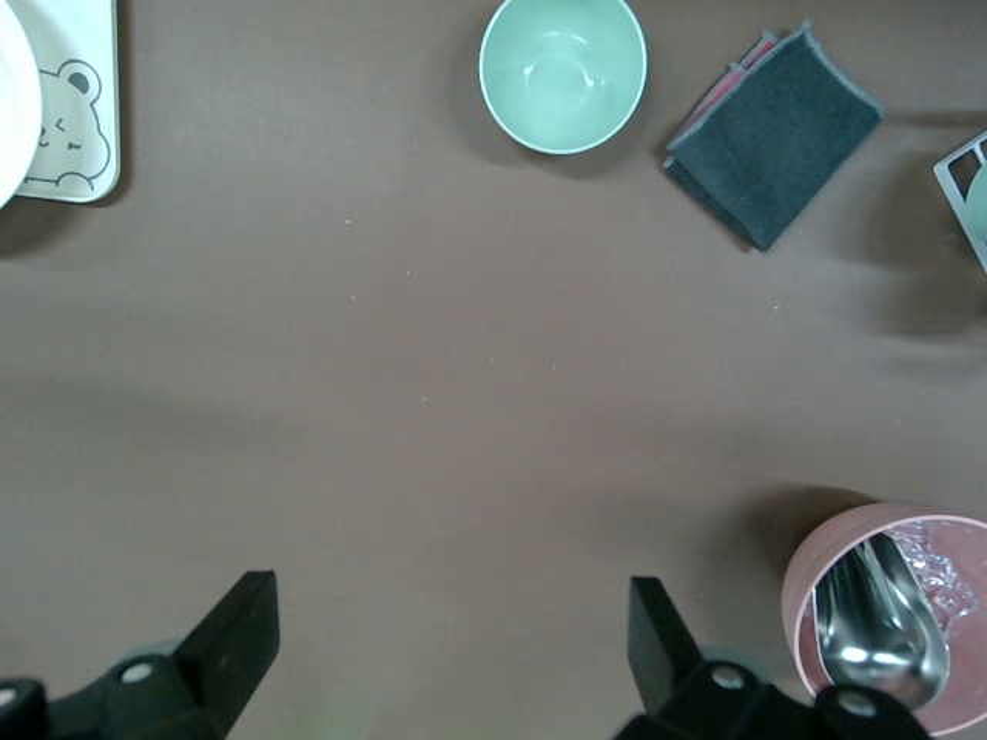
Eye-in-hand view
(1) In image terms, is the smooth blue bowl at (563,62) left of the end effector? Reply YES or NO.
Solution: NO
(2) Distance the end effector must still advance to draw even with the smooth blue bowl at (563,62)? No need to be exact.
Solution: 332 mm
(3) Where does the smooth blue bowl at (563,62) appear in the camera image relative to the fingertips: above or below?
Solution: above
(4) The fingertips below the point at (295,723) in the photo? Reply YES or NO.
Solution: NO
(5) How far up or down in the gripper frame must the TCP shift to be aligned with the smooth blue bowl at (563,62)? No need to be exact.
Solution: 266 mm up
